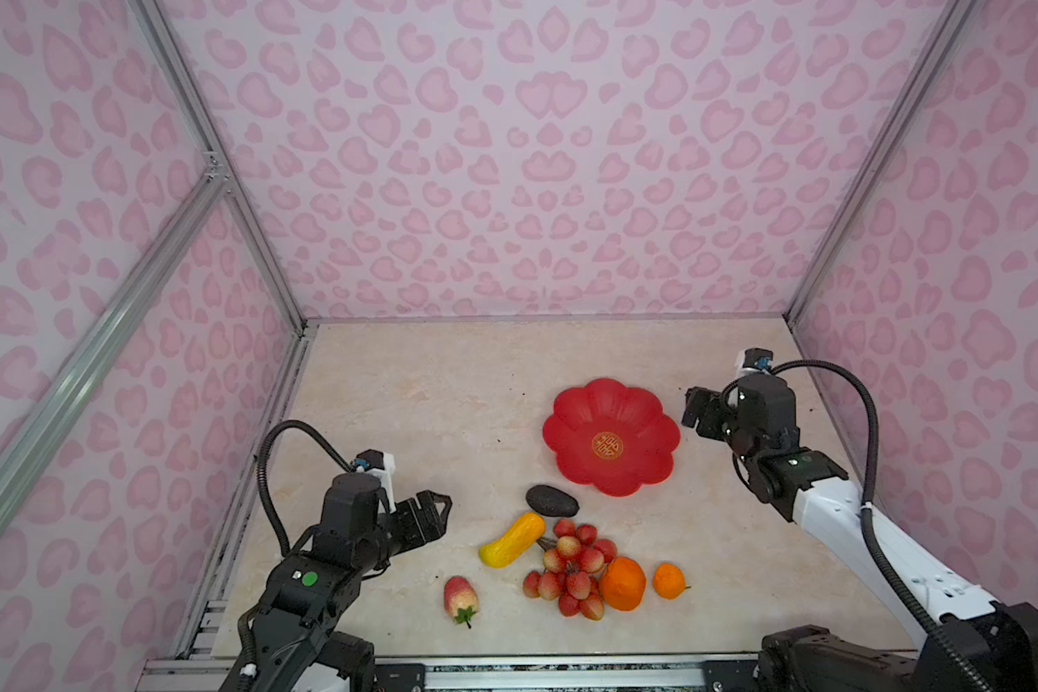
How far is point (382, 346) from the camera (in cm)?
120.0
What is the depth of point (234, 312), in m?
1.032
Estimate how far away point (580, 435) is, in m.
1.034
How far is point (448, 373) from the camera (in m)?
1.136
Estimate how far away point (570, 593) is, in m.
0.772
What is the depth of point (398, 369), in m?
1.144
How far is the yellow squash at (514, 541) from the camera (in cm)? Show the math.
Actual size ≈ 12.3 cm
Edge pixels: (484, 564), (544, 518)
Size in pixels = √((544 - 484)² + (564 - 518)²) = 76 px
Focal length ≈ 520 px
Depth = focal length × actual size / size in pixels = 520 × 12.3 / 76 = 84.2 cm
